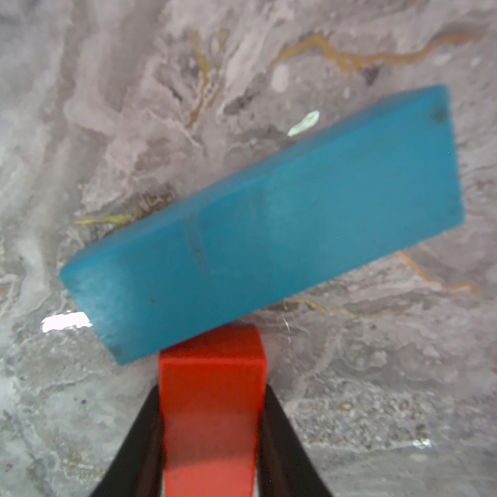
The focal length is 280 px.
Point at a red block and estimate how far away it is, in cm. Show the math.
Location: (211, 370)
Endpoints: (161, 411), (261, 411)
Size in the image = 261 - 161 = 100 px
True size ≈ 2.8 cm
Depth = focal length * true size / size in the image = 280 * 2.8 / 100 = 7.8 cm
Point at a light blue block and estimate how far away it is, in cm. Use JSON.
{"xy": [358, 192], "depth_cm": 5.9}
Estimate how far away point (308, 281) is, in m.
0.066
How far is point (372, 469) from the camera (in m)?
0.112
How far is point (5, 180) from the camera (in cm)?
7.2
